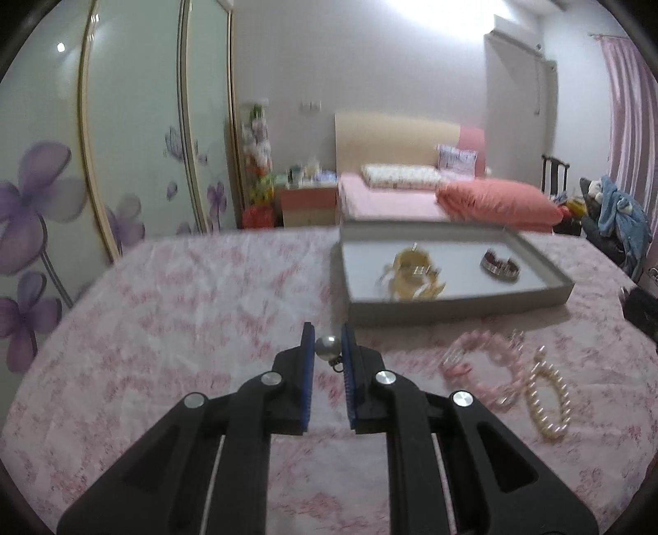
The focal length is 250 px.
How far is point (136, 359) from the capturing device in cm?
19.3

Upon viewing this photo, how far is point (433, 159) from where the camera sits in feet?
6.530

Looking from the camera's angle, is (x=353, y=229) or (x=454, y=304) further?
(x=353, y=229)

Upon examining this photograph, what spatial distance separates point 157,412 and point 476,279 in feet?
1.278

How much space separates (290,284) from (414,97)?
227.2cm

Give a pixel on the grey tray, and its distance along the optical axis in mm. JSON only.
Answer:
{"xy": [452, 309], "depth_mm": 229}

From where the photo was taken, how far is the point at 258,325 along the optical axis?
9.73 inches

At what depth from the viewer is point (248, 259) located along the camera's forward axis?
361 millimetres

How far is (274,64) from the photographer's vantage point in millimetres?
1601

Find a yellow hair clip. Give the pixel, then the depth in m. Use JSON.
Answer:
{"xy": [413, 274], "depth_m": 0.276}

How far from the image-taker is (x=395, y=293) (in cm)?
28.4

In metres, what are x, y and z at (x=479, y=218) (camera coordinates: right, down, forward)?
(0.754, -0.251, 1.084)

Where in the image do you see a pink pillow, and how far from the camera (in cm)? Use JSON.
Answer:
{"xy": [494, 202], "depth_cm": 104.4}

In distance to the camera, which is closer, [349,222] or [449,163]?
[349,222]

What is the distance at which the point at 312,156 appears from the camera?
2051 mm

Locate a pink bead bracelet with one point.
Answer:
[490,371]

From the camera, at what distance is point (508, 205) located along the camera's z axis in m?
1.027

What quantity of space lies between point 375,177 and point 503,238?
1474 mm

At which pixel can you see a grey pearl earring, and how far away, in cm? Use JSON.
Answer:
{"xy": [328, 345], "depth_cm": 11.4}

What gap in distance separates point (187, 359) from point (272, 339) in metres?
0.087

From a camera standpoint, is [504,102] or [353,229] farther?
[504,102]

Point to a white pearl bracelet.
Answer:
(549,405)

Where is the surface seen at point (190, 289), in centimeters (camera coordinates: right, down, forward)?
(-18.3, 2.8, 29.9)
